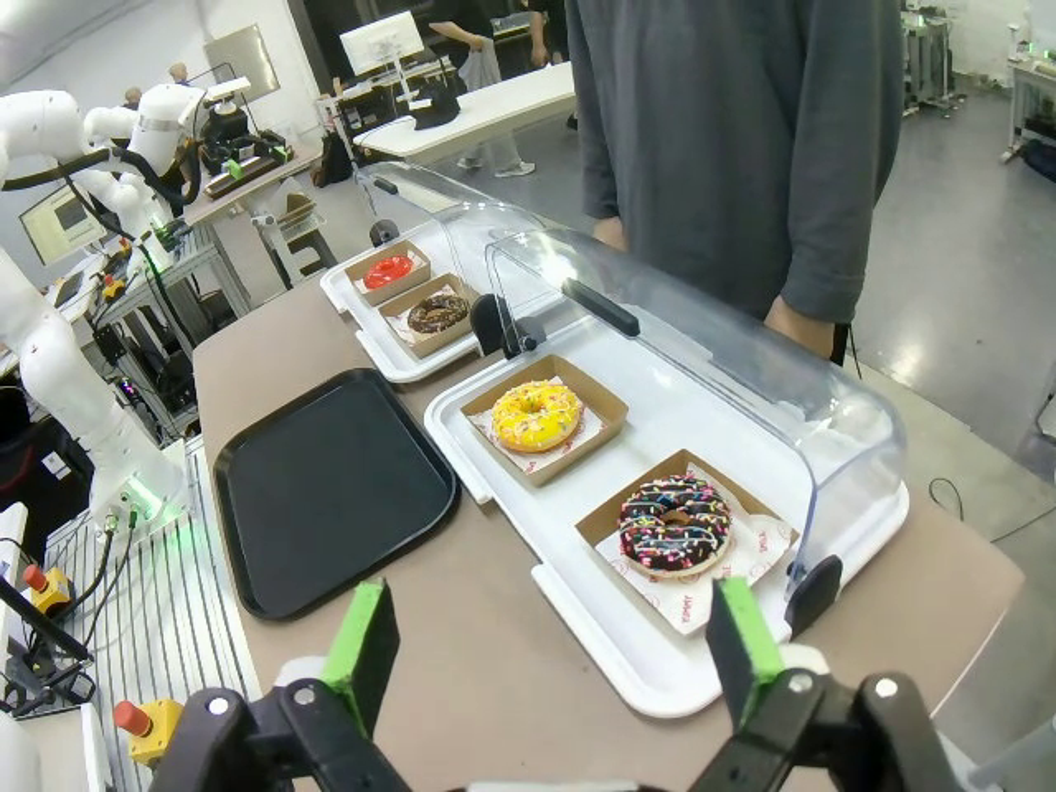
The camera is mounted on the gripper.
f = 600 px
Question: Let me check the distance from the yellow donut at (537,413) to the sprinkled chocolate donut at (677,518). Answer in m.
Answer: 0.20 m.

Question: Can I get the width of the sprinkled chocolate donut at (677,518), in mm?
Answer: 88 mm.

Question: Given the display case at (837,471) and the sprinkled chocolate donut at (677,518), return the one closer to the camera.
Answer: The display case.

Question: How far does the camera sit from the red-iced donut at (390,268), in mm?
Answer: 972 mm.

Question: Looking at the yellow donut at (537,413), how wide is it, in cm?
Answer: 9 cm.

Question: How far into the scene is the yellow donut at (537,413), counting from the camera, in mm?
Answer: 605 mm.

